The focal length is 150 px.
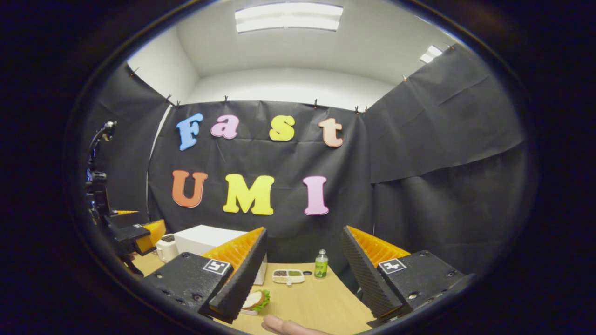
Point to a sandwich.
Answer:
[255, 299]

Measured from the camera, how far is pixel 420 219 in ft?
1.69

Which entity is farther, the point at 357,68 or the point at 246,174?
the point at 357,68

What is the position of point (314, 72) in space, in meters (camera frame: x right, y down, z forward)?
(0.242, -1.773, 1.885)

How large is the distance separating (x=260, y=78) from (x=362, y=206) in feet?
7.09

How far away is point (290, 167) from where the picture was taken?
1009 millimetres

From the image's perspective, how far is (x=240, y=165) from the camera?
97.4 cm

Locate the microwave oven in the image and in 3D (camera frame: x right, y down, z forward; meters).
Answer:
[205,240], at (-0.423, 0.359, 0.499)

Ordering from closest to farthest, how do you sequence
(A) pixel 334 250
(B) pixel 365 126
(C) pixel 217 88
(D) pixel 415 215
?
1. (D) pixel 415 215
2. (A) pixel 334 250
3. (B) pixel 365 126
4. (C) pixel 217 88

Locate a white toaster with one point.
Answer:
[164, 246]

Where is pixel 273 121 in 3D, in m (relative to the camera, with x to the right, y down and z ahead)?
(-0.200, -0.429, 1.092)

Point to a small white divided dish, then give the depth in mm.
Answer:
(288, 276), 578 mm

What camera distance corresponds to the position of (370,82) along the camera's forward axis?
6.617 ft

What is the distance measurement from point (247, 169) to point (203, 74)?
2226mm

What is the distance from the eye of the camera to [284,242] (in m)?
0.85

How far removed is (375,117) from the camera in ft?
3.42

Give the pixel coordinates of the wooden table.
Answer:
(316,302)

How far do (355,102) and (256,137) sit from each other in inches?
60.44

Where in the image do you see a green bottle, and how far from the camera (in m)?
[320,265], 0.551 m

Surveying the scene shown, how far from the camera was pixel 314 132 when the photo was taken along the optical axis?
43.30 inches

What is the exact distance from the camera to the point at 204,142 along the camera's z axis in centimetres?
94.1

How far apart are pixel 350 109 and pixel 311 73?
4.095 feet

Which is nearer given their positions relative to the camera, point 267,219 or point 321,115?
point 267,219
